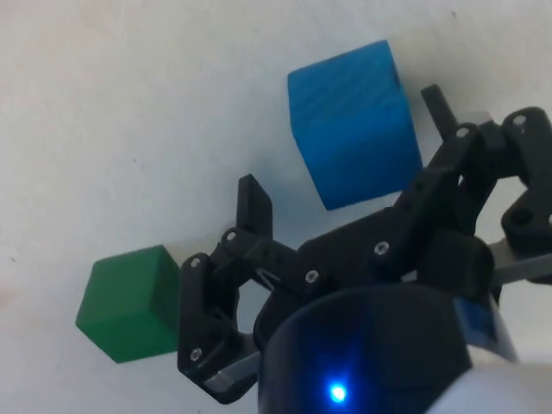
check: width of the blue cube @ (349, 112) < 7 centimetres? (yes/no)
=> Yes.
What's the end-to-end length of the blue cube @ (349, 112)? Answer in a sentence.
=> Lengthwise, the blue cube @ (349, 112) comes in at around 6.7 centimetres.
